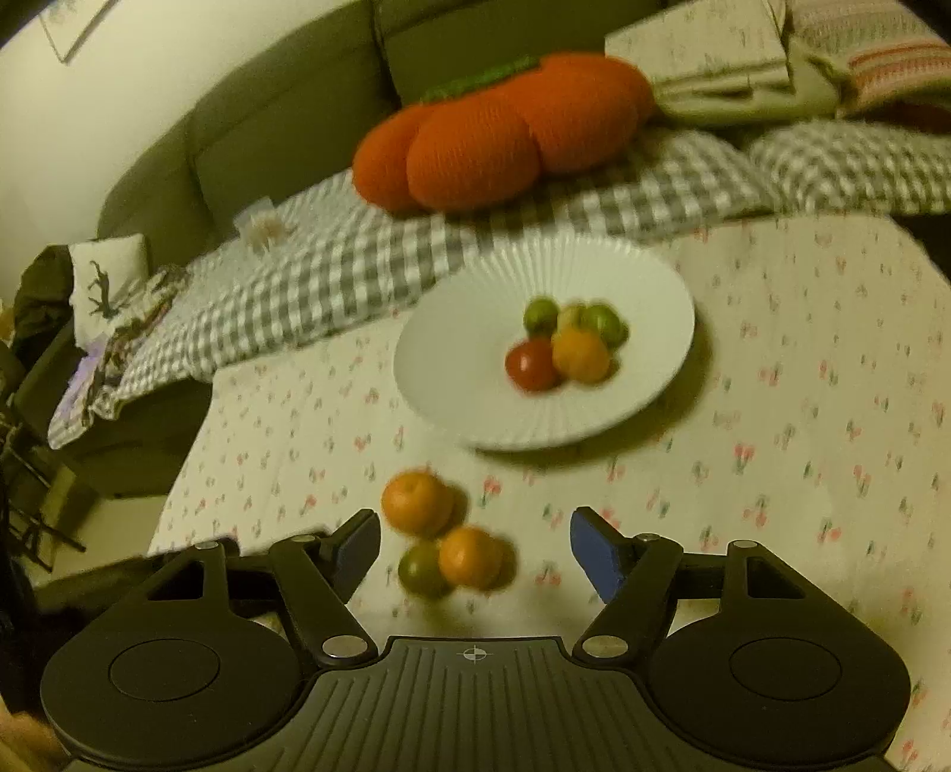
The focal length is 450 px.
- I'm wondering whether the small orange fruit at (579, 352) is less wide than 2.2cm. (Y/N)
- N
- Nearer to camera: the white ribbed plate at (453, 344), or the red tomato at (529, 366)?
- the red tomato
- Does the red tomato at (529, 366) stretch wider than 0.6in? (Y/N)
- Y
